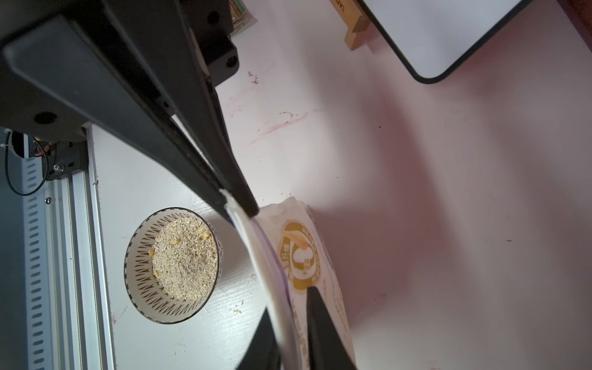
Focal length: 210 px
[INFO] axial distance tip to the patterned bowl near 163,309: 84mm
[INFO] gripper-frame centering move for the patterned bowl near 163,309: left 145mm, down 135mm
